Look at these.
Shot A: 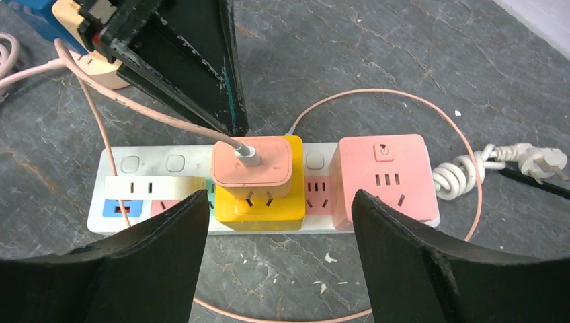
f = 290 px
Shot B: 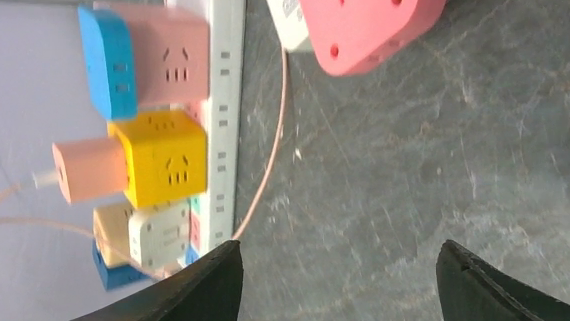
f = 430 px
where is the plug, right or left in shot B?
right
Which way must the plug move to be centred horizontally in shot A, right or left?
left
